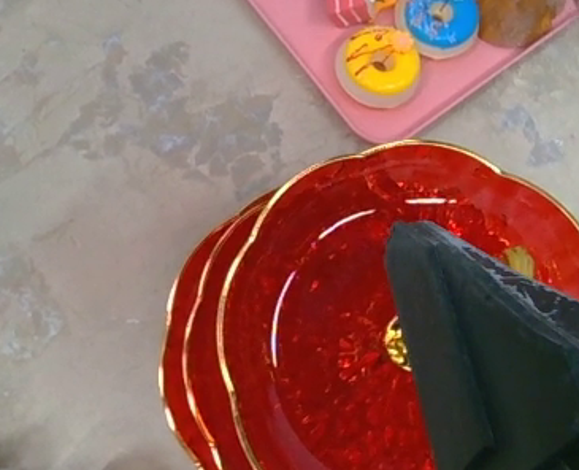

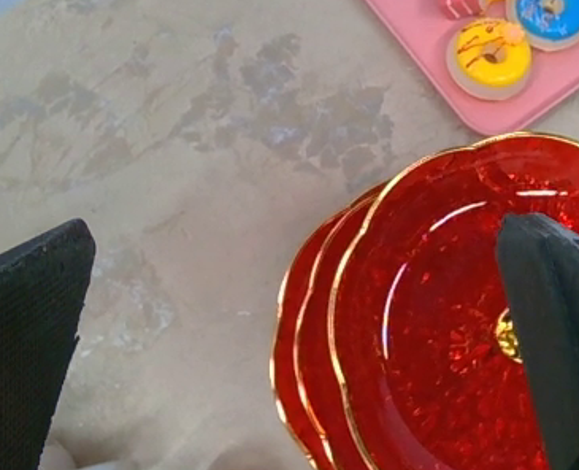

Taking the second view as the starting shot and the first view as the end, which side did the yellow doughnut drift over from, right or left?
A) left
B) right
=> B)
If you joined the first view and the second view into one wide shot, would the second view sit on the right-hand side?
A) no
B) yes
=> A)
